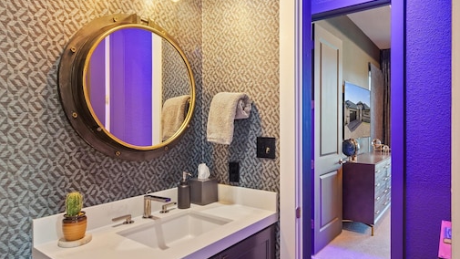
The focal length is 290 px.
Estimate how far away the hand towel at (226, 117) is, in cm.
148.0
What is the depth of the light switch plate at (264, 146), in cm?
149.9
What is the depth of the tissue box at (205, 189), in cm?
157.4
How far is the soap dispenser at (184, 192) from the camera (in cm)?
152.7
